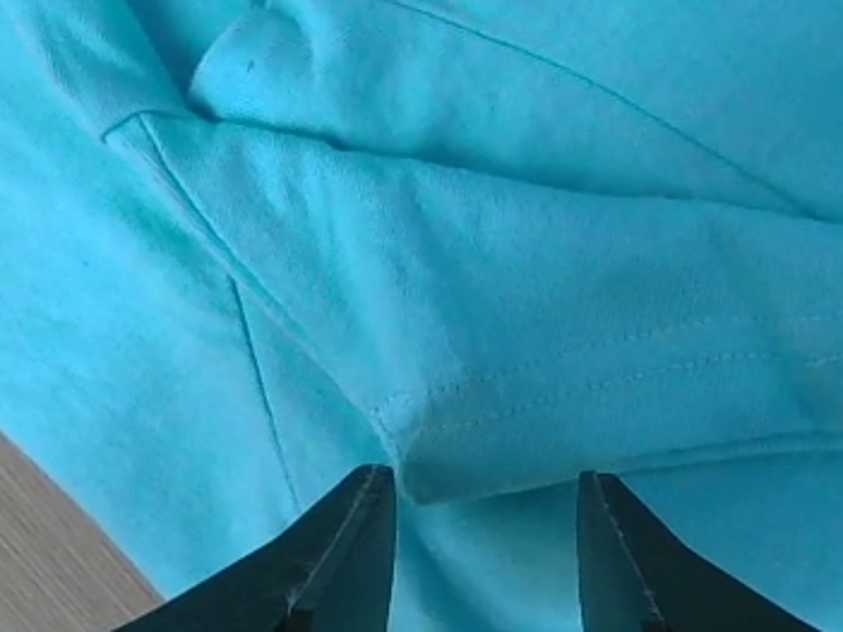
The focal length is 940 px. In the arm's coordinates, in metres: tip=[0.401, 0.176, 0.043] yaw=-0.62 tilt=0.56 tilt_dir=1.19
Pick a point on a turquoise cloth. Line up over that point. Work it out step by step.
Turquoise cloth: pixel (786, 167)
Going straight down, the gripper lands at: (487, 476)
Error right in the image ≈ 0.046 m
Error up in the image ≈ 0.050 m
Image right, in the arm's axes = (cos(yaw), sin(yaw)) = (cos(-0.62), sin(-0.62)) = (0.814, -0.581)
Image up, in the arm's axes = (-sin(yaw), cos(yaw)) = (0.581, 0.814)
Move = error right × image right + error up × image up = 0.046 × (0.814, -0.581) + 0.050 × (0.581, 0.814) = (0.066, 0.014) m
Target = tip + move = (0.401, 0.176) + (0.066, 0.014) = (0.467, 0.190) m
Length of the move = √(0.066² + 0.014²) = 0.067 m
Lined up before the move (within 0.02 m)? 0.067 ≥ 0.02, so no
